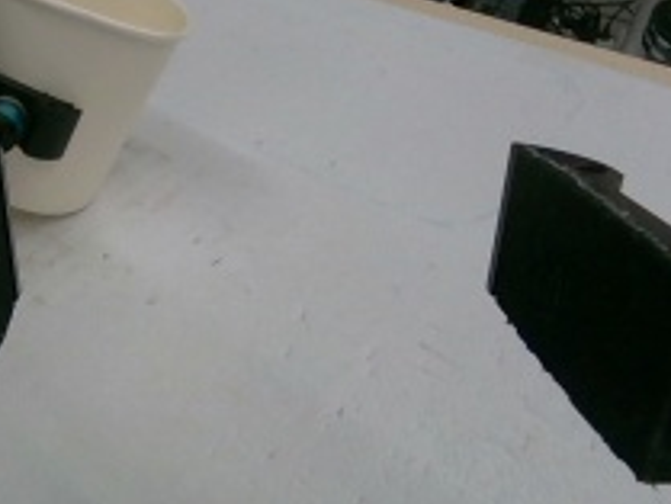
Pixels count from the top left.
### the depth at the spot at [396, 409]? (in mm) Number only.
235

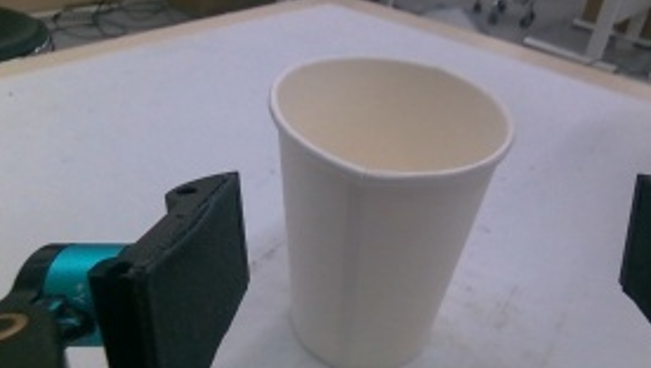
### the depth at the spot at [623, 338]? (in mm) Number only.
194

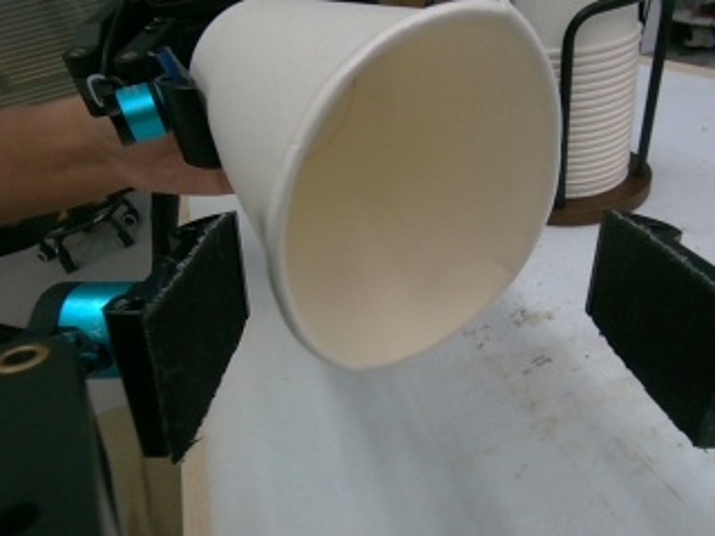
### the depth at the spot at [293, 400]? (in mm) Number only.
246

